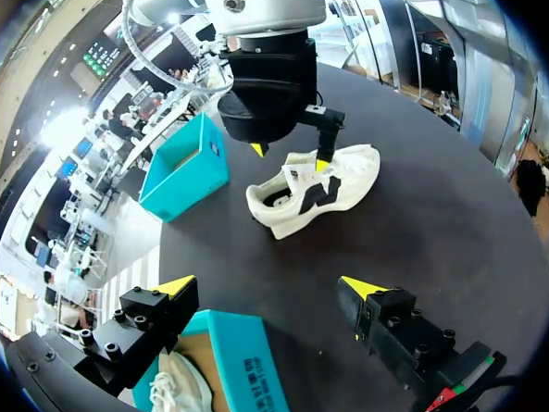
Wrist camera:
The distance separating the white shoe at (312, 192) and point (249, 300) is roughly 0.247 m.
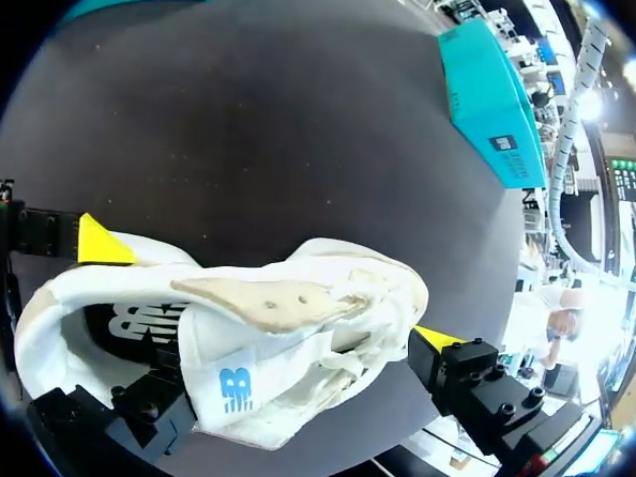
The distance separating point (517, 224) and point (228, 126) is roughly 0.865 m.
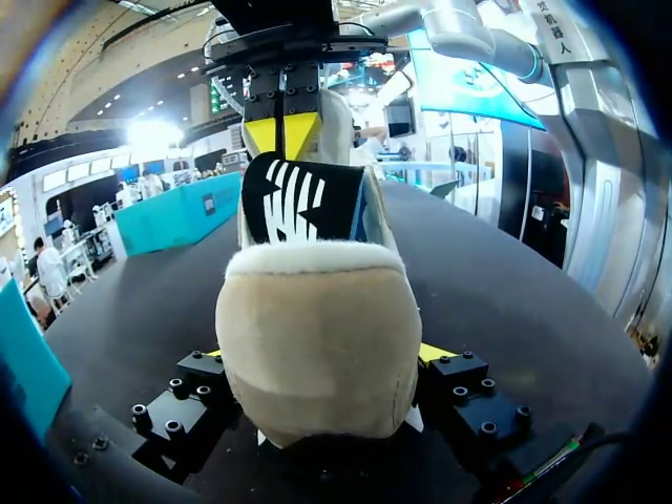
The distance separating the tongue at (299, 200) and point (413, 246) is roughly 0.268 m.
